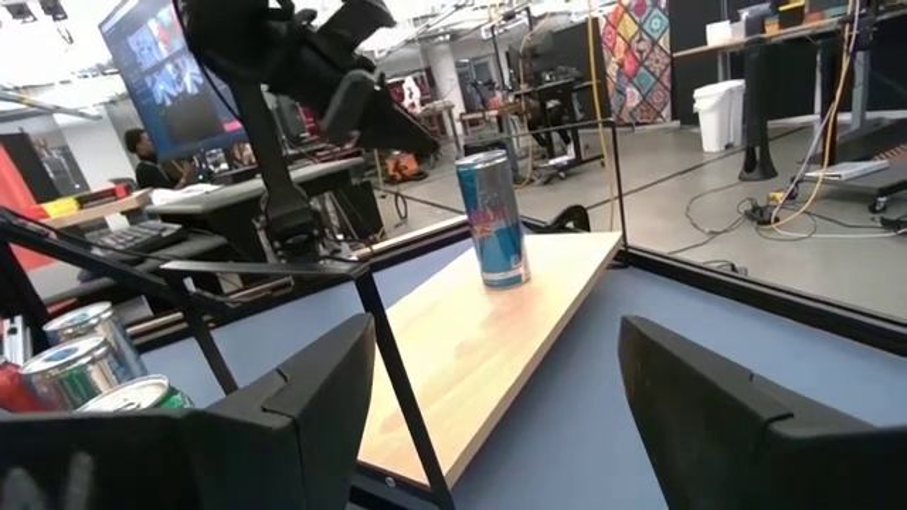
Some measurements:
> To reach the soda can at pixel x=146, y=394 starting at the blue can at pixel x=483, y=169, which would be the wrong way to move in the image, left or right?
Right
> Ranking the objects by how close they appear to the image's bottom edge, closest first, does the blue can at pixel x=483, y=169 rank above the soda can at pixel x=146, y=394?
No
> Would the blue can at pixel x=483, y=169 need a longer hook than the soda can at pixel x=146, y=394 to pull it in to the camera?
Yes
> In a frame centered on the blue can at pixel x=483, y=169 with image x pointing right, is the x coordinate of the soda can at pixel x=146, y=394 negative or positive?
Negative
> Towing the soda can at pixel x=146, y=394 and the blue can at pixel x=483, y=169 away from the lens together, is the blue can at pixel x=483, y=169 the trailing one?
No
